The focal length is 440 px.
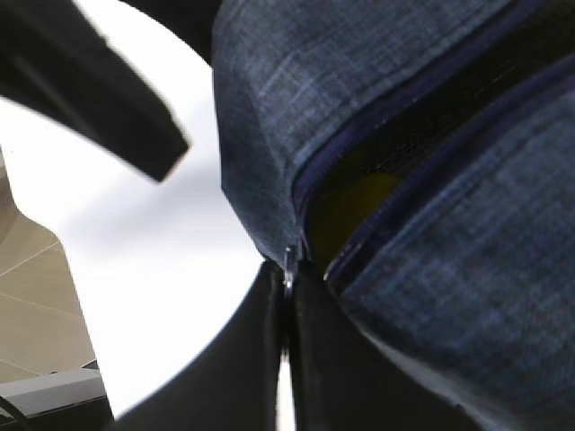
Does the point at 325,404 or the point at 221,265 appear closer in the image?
the point at 325,404

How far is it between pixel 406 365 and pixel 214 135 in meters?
0.259

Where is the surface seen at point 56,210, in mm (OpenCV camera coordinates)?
(-171, 8, 325)

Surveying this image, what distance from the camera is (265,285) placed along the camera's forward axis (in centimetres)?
10.1

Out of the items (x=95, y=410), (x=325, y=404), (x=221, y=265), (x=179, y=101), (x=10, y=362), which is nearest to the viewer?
(x=325, y=404)

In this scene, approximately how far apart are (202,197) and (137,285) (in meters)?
0.070

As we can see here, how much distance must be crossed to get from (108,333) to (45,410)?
530mm

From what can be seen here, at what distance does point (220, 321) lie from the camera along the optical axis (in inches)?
10.30

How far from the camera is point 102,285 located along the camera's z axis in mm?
289

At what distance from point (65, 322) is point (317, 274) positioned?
1203 mm

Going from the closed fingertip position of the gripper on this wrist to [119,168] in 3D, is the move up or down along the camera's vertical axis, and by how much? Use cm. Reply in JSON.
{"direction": "up", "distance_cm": 4.8}

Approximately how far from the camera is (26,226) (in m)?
1.286

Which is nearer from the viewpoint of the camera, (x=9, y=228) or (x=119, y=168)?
(x=119, y=168)

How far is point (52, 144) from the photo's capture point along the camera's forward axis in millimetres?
358

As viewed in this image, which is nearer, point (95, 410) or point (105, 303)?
point (105, 303)

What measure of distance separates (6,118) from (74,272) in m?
0.177

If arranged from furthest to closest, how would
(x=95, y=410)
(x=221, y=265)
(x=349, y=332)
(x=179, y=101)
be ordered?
(x=95, y=410) > (x=179, y=101) > (x=221, y=265) > (x=349, y=332)

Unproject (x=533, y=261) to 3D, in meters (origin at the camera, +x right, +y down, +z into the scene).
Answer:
(0.043, 0.011, 0.078)

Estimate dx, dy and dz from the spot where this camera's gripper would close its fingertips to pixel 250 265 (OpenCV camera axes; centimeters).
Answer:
(-2.4, 1.6, 15.4)

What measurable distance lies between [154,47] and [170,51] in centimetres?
1.8

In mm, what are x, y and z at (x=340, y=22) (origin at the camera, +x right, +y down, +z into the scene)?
(12, -41, 102)

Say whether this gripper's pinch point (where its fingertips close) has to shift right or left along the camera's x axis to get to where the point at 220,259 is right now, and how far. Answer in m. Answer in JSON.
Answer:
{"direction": "left", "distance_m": 0.043}

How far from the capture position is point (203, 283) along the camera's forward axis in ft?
0.903

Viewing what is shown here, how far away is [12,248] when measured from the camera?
4.153 feet

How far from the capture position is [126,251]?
0.297 metres

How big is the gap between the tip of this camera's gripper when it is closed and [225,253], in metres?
0.166

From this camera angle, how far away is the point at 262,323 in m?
0.085
